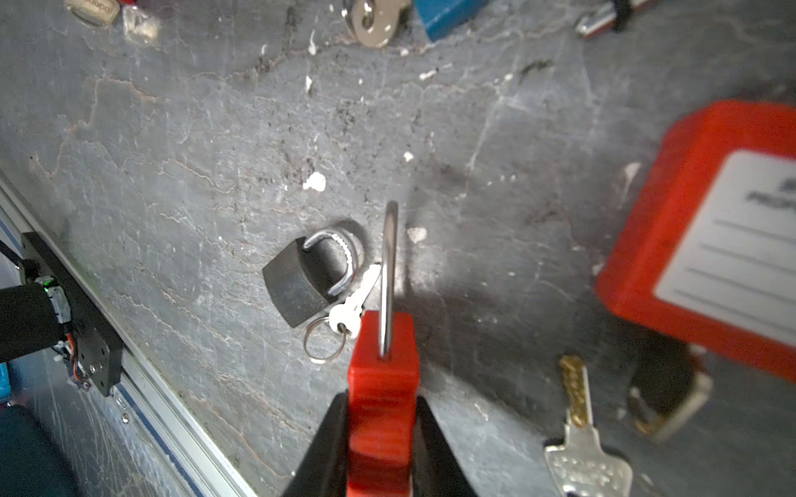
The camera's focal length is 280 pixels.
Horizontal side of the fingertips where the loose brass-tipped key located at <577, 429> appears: right
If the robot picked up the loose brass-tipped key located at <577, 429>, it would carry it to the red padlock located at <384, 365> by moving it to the left in the frame.
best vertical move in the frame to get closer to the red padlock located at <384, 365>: up
